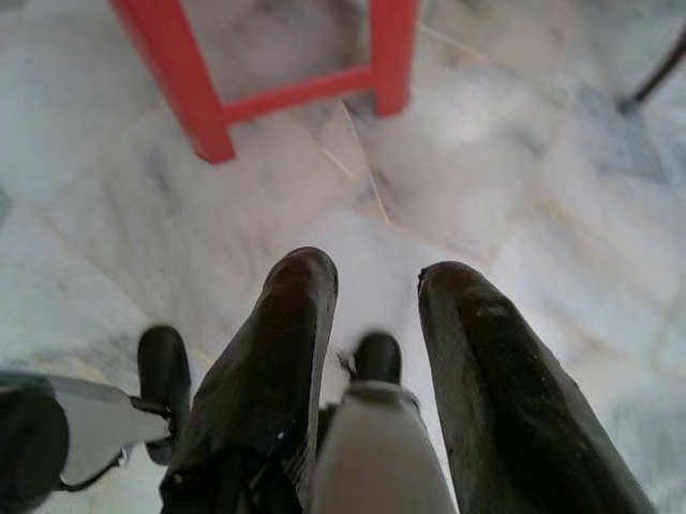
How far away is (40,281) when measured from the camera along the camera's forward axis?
65.1 cm

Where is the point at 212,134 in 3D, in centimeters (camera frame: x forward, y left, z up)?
(57.9, 17.0, 15.5)

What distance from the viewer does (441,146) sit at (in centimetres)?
66.9

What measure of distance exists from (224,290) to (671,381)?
0.672m

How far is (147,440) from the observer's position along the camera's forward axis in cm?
44.3

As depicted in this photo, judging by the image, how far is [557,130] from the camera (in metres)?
0.672

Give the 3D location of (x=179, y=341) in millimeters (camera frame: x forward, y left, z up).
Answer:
(632, 234, -132)

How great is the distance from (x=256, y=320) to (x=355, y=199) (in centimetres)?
60.1

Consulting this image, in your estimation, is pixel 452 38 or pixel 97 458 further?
pixel 452 38

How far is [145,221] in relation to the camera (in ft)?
2.163

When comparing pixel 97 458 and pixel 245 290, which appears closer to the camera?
pixel 97 458

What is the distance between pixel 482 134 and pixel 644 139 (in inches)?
10.01

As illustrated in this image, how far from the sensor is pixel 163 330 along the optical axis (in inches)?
24.78

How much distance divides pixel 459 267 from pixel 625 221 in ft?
2.287

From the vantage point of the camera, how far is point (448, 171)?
664 millimetres

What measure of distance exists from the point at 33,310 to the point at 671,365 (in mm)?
949

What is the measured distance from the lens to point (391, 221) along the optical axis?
2.157 ft

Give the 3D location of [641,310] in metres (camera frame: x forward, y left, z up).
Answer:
(0.642, -0.451, -0.089)

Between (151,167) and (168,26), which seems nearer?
(168,26)

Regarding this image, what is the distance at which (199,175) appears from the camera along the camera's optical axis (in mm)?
666

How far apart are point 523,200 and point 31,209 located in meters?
0.753
